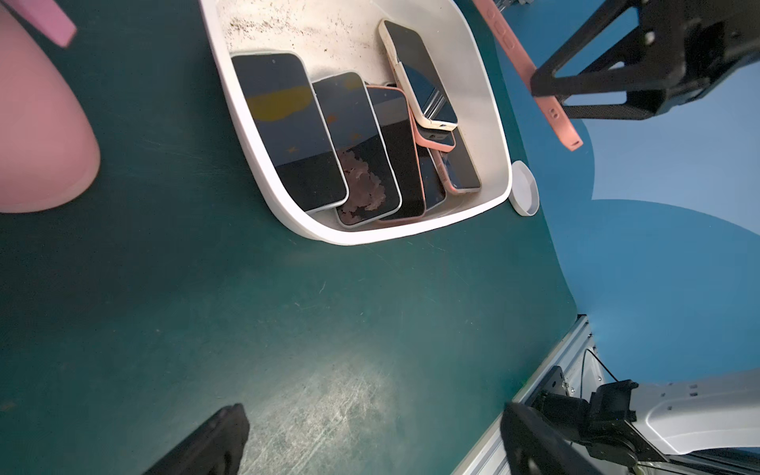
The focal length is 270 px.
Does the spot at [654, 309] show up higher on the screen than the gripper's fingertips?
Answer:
Yes.
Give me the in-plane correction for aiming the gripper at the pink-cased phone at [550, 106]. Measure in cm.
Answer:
12.8cm right, 9.0cm up.
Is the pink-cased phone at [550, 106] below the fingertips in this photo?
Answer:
No.
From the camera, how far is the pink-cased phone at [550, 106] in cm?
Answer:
19.4cm.
